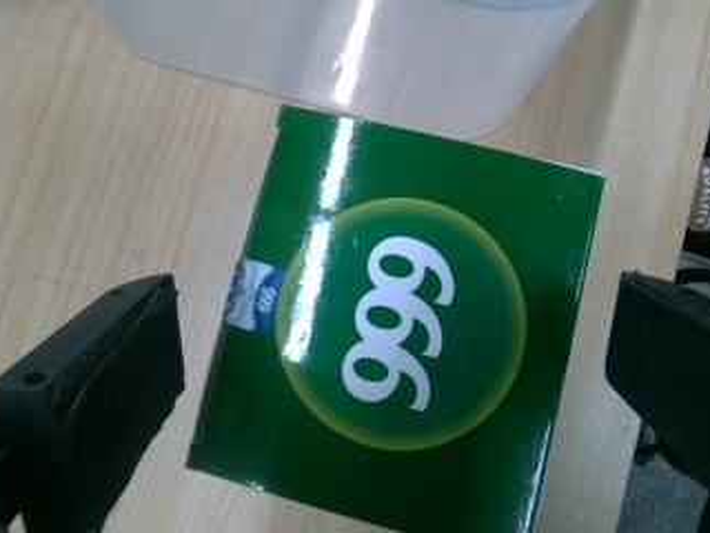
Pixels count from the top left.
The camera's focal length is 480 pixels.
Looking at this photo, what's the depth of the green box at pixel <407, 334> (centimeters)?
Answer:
around 10.6 centimeters
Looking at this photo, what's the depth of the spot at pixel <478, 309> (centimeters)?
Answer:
around 10.6 centimeters
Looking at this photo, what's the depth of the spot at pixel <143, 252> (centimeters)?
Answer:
around 19.2 centimeters
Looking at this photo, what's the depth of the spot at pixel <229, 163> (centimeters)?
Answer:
around 19.4 centimeters
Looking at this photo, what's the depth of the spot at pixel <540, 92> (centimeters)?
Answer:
around 19.0 centimeters
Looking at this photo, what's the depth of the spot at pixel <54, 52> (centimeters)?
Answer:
around 20.4 centimeters
